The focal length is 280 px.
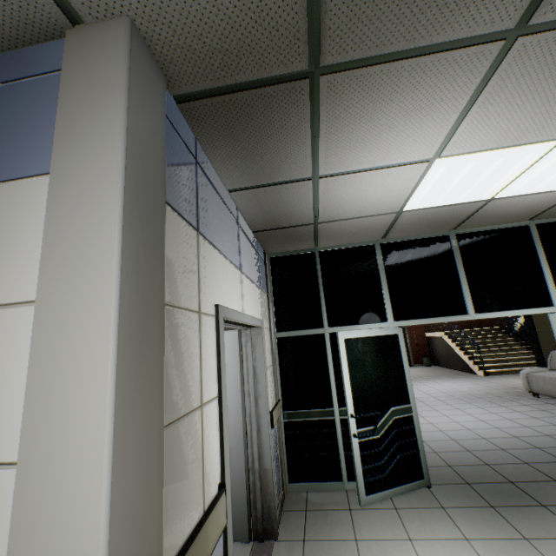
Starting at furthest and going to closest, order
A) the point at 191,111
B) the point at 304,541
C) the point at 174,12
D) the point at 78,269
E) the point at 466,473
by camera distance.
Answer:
1. the point at 466,473
2. the point at 304,541
3. the point at 191,111
4. the point at 174,12
5. the point at 78,269

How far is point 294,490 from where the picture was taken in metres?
3.65

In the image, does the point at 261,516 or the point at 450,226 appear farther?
the point at 450,226

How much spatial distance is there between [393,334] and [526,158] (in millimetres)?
2388

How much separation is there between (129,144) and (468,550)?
12.8ft

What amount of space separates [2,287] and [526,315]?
35.9 ft

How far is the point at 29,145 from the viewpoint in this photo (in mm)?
1123

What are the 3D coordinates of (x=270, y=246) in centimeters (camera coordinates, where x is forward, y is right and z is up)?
(408, -11, 47)

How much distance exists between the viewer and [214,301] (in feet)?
6.11

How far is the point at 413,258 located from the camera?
13.5 feet

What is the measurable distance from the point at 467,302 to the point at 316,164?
307 cm

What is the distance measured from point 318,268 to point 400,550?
3162mm

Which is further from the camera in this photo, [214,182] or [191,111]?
[214,182]

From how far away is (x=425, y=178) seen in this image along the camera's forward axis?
2631 millimetres

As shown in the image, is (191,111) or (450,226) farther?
(450,226)

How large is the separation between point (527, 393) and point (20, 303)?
10.5m

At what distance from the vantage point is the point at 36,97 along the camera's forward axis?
1175 millimetres

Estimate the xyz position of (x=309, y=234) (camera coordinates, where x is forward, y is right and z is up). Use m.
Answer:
(3.75, 0.43, 0.59)

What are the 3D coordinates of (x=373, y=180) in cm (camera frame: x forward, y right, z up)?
(258, 88, 91)

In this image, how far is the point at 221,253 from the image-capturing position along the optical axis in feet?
7.07

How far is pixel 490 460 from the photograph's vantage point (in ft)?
13.1

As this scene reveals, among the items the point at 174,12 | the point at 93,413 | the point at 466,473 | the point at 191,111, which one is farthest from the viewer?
the point at 466,473

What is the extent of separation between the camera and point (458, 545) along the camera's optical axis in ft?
8.20
